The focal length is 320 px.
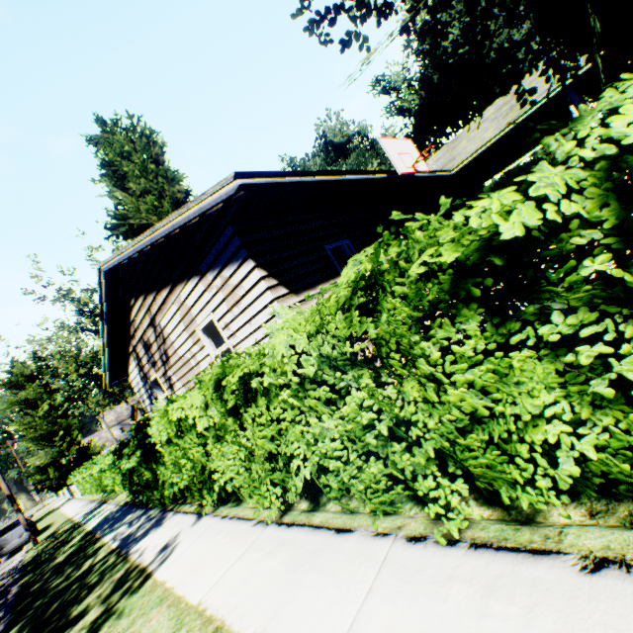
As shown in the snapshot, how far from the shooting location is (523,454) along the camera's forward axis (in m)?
1.93

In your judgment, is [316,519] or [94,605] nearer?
[316,519]

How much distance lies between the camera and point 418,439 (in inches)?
120

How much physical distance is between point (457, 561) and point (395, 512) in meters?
1.06

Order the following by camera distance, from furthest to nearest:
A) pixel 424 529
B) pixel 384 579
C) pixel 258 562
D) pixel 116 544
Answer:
pixel 116 544
pixel 258 562
pixel 424 529
pixel 384 579

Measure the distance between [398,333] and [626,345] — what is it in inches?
47.4

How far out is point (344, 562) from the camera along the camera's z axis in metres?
2.87

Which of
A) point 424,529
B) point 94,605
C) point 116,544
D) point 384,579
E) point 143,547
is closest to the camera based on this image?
point 384,579

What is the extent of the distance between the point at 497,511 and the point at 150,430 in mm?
6498

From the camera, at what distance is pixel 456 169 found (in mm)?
11578

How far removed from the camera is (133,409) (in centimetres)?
4797

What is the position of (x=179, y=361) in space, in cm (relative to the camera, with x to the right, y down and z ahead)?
(-397, 130, 916)

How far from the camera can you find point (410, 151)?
27.3ft

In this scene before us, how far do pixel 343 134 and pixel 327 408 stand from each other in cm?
5031

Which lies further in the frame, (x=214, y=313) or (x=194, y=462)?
(x=214, y=313)

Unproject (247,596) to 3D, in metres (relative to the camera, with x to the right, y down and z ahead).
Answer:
(-0.69, 2.81, 3.17)

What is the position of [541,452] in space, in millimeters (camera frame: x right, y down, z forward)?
(1440, 870, 2025)

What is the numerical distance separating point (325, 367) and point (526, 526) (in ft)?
6.14

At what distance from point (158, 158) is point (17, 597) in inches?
851

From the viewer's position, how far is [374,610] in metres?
2.27

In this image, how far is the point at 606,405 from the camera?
1.75 metres

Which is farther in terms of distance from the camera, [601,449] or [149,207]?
[149,207]

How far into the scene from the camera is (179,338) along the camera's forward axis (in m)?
8.66
